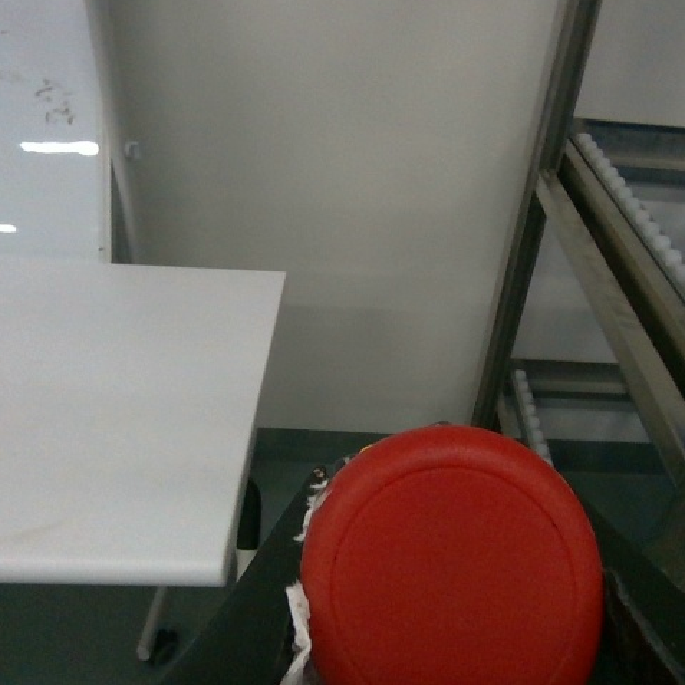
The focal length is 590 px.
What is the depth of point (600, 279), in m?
0.740
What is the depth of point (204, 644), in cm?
6.0
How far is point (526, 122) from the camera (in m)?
1.052
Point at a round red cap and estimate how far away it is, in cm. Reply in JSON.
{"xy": [454, 570], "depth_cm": 6.7}
